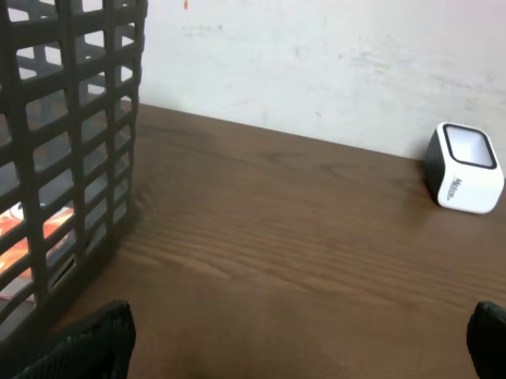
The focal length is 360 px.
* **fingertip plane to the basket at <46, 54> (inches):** 10
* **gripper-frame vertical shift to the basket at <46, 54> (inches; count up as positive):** 2
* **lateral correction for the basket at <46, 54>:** left
